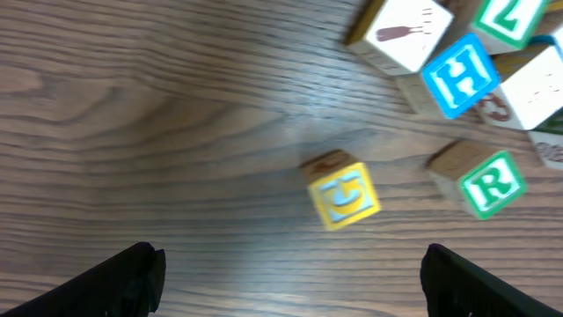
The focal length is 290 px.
Operator: how far away is the point at [266, 280] from the camera in this shot
In centimetres, please.
Robot: 18.9 centimeters
Operator: How far is the point at [310, 165] from where the picture was taken (centimetres)?
Robot: 16.9 centimeters
Operator: Is the point at [259, 108] or is the point at [410, 18] the farther one from the camera?
Robot: the point at [259, 108]
Operator: What's the z-distance of the point at [398, 74] from the camera (centimetres)?
Robot: 15.0 centimeters
